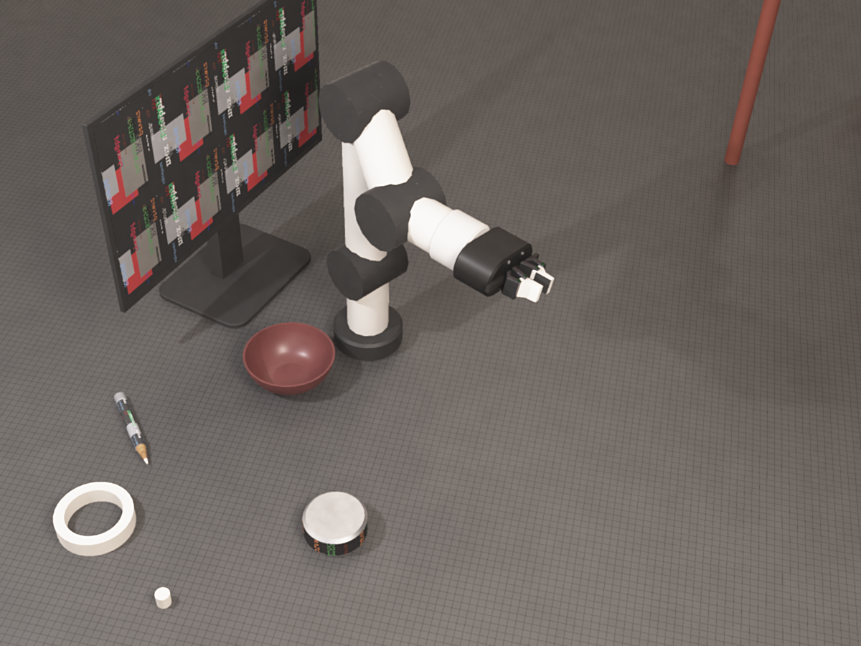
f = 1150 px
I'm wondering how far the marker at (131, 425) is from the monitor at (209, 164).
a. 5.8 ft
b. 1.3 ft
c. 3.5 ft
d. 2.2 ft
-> b.
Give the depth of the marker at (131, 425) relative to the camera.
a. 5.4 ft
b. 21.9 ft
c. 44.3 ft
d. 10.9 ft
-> a.
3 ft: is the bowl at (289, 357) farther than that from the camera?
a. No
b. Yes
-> b.
